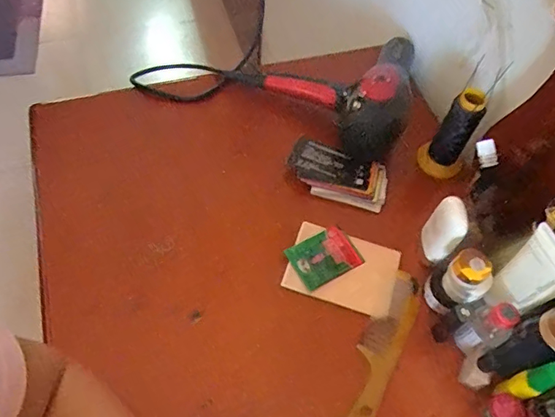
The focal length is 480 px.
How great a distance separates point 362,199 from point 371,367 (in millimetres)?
202

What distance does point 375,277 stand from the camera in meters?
0.545

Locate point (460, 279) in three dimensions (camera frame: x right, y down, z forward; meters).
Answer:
(0.181, 0.070, 0.473)

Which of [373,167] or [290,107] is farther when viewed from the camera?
[290,107]

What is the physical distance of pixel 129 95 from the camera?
2.084 ft

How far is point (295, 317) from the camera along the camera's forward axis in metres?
0.528

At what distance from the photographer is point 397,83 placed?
58.8 cm

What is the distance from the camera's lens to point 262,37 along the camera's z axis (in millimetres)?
1269

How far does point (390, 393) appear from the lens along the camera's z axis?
48.3 centimetres

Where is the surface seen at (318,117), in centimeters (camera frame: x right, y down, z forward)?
(5.9, -13.0, 68.1)

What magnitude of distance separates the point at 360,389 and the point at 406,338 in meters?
0.074

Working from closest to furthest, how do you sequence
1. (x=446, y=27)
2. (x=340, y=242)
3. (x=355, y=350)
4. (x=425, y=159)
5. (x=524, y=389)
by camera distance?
(x=524, y=389) < (x=355, y=350) < (x=340, y=242) < (x=425, y=159) < (x=446, y=27)

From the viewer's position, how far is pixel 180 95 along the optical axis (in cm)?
69.8

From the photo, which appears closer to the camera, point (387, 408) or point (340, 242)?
point (387, 408)

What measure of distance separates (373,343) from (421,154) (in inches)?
10.08

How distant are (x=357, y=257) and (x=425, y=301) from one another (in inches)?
3.50

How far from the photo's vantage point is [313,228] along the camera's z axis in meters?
0.574

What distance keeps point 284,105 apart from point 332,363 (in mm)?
358

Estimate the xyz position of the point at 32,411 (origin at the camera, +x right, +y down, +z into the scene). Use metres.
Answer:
(-0.155, 0.128, 0.306)

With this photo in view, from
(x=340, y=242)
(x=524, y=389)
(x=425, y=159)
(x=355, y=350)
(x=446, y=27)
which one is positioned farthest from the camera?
(x=446, y=27)

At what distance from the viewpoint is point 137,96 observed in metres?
0.634

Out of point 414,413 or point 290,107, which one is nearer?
point 414,413

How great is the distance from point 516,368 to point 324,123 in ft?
1.272
